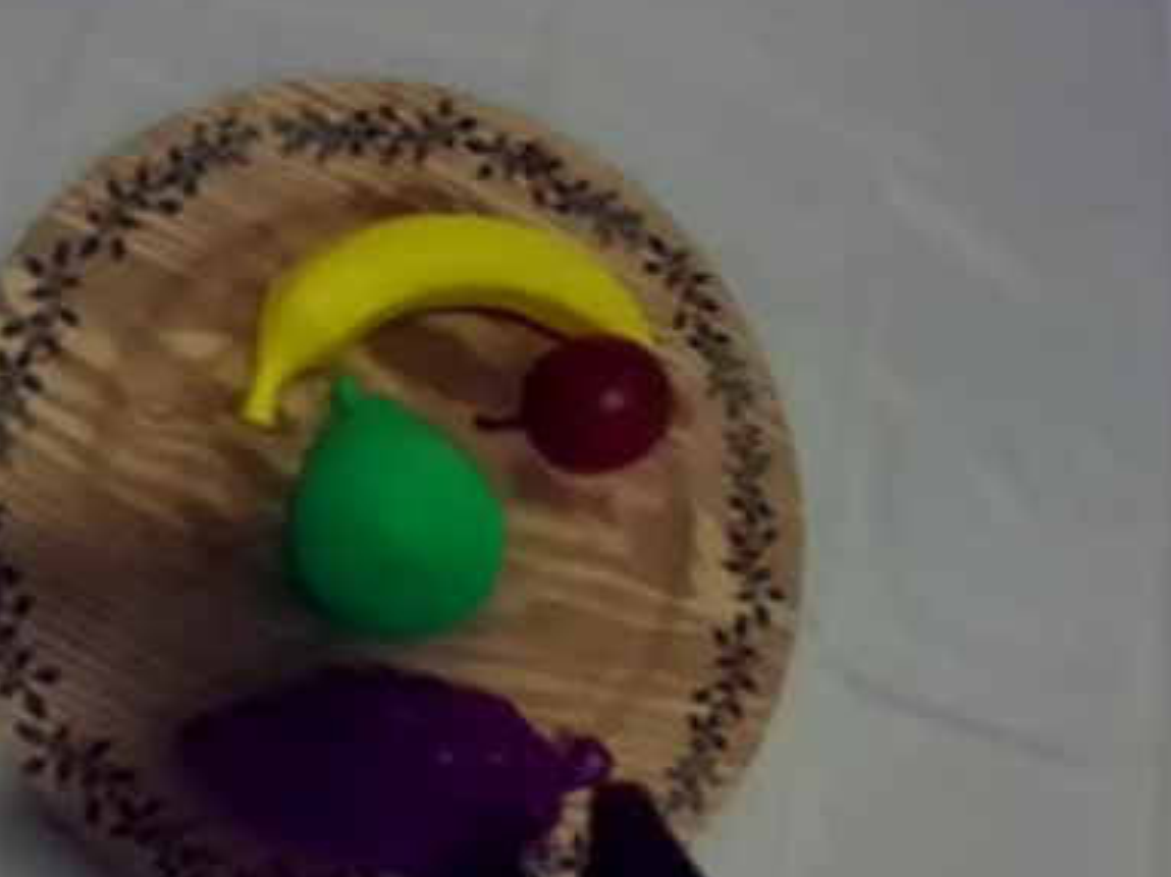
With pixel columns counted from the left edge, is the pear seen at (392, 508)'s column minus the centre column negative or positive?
Negative

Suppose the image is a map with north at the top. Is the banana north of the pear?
Yes

